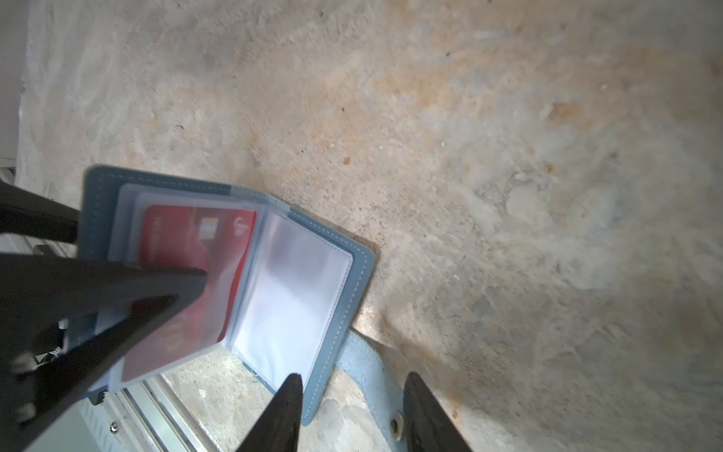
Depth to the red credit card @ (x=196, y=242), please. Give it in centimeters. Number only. 12.0
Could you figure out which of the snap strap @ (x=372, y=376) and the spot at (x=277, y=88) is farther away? spot at (x=277, y=88)
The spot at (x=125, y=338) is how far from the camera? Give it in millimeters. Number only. 99
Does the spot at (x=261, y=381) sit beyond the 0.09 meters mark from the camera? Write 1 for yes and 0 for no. 1
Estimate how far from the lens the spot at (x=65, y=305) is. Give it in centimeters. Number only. 6.8
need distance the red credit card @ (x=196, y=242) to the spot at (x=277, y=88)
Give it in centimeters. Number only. 9.4
